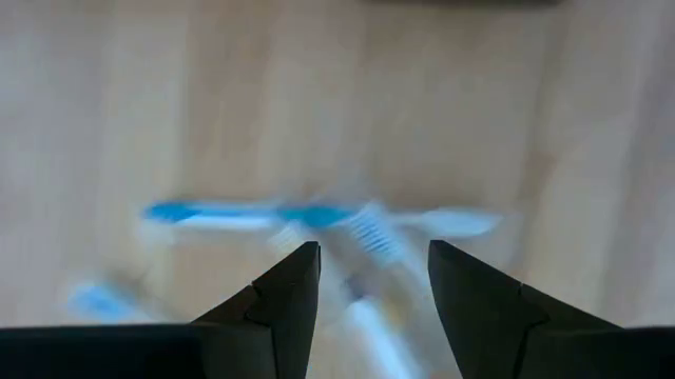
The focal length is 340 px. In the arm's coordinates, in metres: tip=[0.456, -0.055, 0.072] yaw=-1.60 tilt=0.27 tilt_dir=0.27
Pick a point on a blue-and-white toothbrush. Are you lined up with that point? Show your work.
Blue-and-white toothbrush: pixel (316, 217)
Going straight down, the gripper lands at: (371, 216)
Error right in the image ≈ -0.029 m
Error up in the image ≈ -0.001 m
Image right, in the arm's axes = (cos(yaw), sin(yaw)) = (cos(-1.60), sin(-1.60)) = (-0.029, -1.000)
Image up, in the arm's axes = (-sin(yaw), cos(yaw)) = (1.000, -0.029)
Move = error right × image right + error up × image up = -0.029 × (-0.029, -1.000) + (-0.001) × (1.000, -0.029) = (0.000, 0.029) m
New position = tip + move = (0.456, -0.055) + (0.000, 0.029) = (0.456, -0.026) m
Length of the move = √(0.000² + 0.029²) = 0.029 m
Lined up (within 0.02 m)? 0.029 ≥ 0.02, so no
